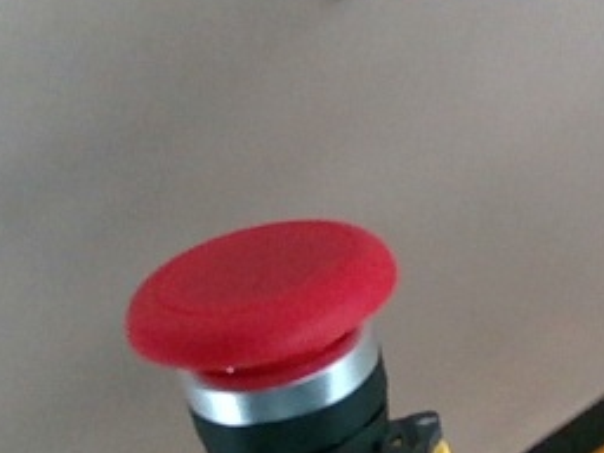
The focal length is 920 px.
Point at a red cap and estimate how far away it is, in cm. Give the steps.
Location: (267, 303)
Edge pixels: (127, 334), (396, 280)
Size in the image = √((396 - 127)² + (334 - 280)²) = 274 px
Physical size ≈ 3.9 cm
Distance from the camera = focal length × physical size / size in the image = 920 × 3.9 / 274 = 13.1 cm
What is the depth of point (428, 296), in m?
0.41
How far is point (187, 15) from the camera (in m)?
0.35
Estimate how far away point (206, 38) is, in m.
0.35
